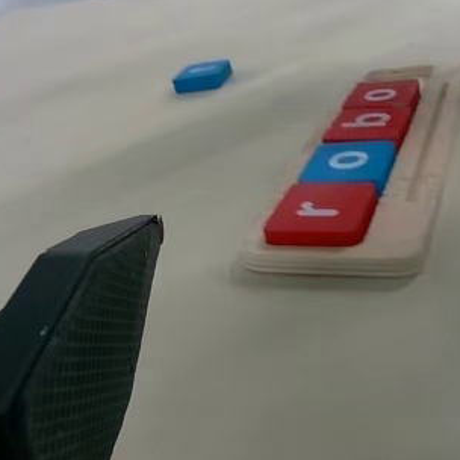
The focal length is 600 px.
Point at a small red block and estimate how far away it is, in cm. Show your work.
Pixel: (318, 215)
Opposite edges: (271, 214), (372, 214)
Span in the image = 372 - 271 = 101 px
Real span ≈ 3.4 cm
Depth = focal length * real span / span in the image = 600 * 3.4 / 101 = 20.2 cm
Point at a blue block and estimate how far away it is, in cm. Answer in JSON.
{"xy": [353, 161], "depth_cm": 22.3}
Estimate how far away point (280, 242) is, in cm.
19.4
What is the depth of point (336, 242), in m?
0.187
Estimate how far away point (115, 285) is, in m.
0.080
